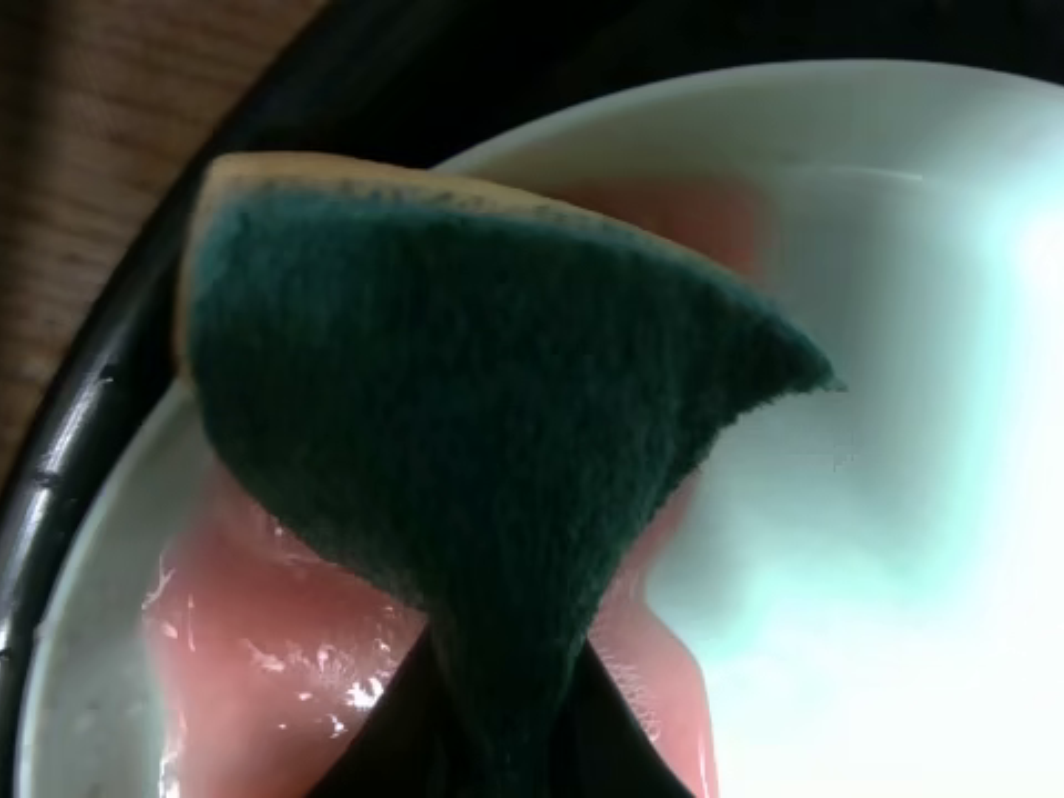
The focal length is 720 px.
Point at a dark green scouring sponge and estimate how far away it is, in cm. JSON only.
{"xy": [475, 362], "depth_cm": 7.2}
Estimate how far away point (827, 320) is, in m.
0.097
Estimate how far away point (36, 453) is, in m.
0.086
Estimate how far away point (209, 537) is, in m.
0.097
